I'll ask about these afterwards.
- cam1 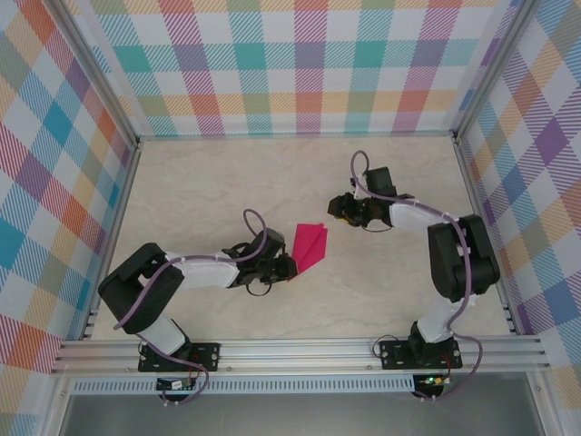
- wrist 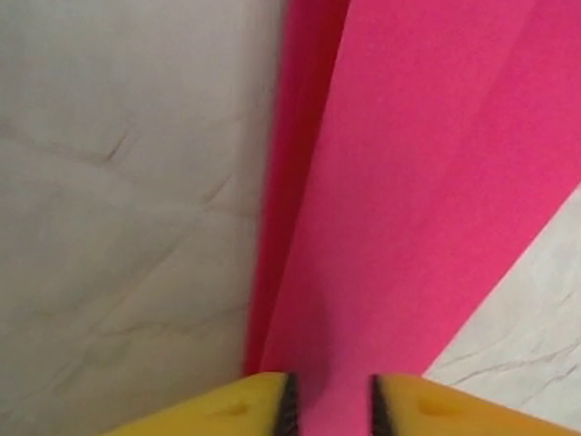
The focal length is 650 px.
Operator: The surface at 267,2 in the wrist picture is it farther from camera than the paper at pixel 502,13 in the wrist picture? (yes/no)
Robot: No
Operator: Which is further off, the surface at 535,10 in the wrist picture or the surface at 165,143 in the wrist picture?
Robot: surface at 535,10 in the wrist picture
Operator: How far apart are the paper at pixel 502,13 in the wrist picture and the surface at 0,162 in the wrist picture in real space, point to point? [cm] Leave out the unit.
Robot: 8.2
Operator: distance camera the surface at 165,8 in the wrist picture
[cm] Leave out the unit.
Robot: 7.9
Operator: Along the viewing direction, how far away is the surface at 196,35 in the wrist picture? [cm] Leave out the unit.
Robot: 8.2
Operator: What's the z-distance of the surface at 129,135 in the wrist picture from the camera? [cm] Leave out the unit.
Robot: 8.1
